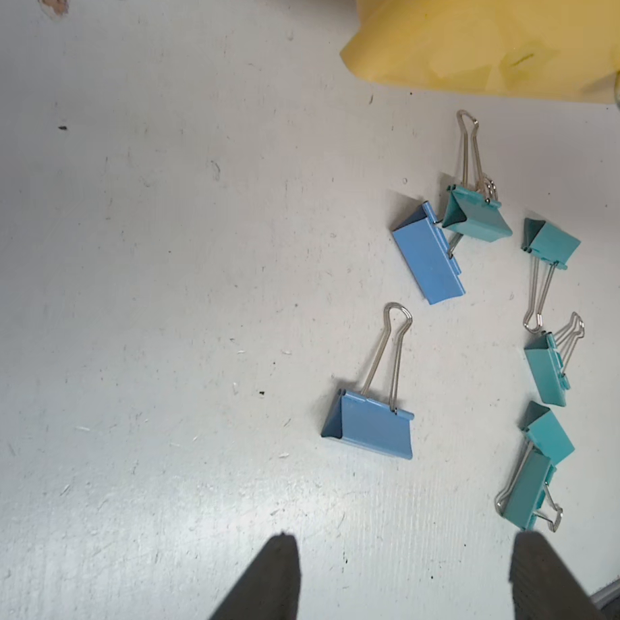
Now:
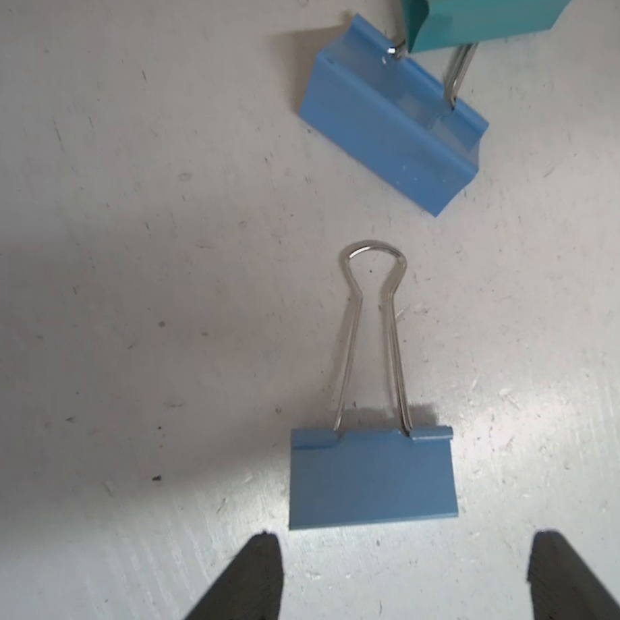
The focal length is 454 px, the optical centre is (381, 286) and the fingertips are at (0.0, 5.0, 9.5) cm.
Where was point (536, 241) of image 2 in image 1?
[461, 335]
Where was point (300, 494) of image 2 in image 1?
[338, 421]
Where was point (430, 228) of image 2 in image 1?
[422, 309]
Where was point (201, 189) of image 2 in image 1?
[337, 244]
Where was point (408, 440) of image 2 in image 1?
[393, 413]
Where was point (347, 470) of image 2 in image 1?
[364, 416]
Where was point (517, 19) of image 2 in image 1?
[483, 234]
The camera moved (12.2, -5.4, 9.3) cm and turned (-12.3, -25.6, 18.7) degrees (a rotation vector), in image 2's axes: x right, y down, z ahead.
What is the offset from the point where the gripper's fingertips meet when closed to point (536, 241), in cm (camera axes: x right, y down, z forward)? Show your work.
In image 1: (461, 335)
Lens distortion: small
With the camera's turn undone = (461, 335) rotated by (12.3, 25.6, -18.7) degrees = (702, 164)
Disparity in x = 702 - 536 = 166 px
Pixels from centre = 702 - 381 = 321 px
Depth = (focal length * move right - pixels from centre * move ahead) / disparity = (454 * 12.2 - 321 * 9.3) / 166 = (5538.8 - 2985.3) / 166 = 2553.5 / 166 = 15.4 cm
Right of the camera = (x - centre x) * depth / focal length = (536 - 381) * 15.4 / 454 = 5.3 cm
Down from the camera = (y - centre y) * depth / focal length = (241 - 286) * 15.4 / 454 = -1.5 cm
From the fingertips = (right, down, depth) - fingertips = (5.3, -1.5, 15.4) - (0.0, 5.0, 9.5) = (5.3, -6.5, 5.9) cm
Would the fingertips close on that exact spot? no
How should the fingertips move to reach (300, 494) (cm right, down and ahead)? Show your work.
In image 1: (338, 421)
Lens distortion: small
With the camera's turn undone = (338, 421) rotated by (12.3, 25.6, -18.7) degrees = (575, 299)
Disparity in x = 575 - 300 = 275 px
Pixels from centre = 575 - 381 = 194 px
Depth = (focal length * move right - pixels from centre * move ahead) / disparity = (454 * 12.2 - 194 * 9.3) / 275 = (5538.8 - 1804.2) / 275 = 3734.6 / 275 = 13.6 cm
Right of the camera ~ -2.5 cm
Down from the camera ~ 5.8 cm
From the fingertips = (right, down, depth) - fingertips = (-2.5, 5.8, 13.6) - (0.0, 5.0, 9.5) = (-2.5, 0.8, 4.1) cm
Would the fingertips close on that exact spot? no
